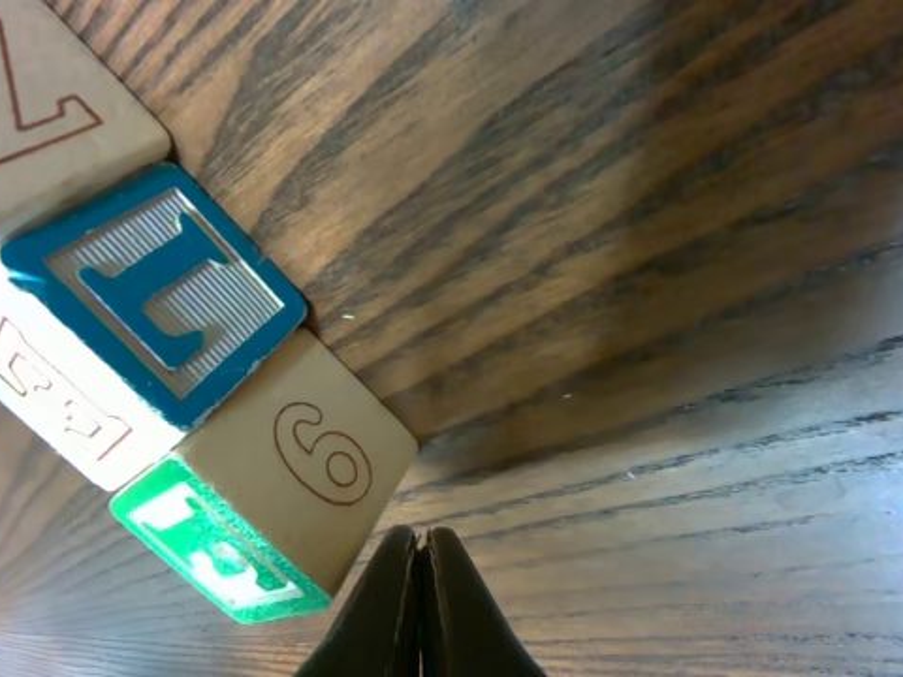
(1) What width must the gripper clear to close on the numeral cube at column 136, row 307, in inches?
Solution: Around 1.1 in
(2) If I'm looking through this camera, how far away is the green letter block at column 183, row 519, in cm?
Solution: Around 8.4 cm
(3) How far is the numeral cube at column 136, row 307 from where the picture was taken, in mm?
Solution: Around 75 mm
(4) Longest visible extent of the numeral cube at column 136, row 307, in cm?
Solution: Around 4.0 cm
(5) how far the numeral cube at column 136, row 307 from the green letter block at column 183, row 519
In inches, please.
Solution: Around 1.2 in
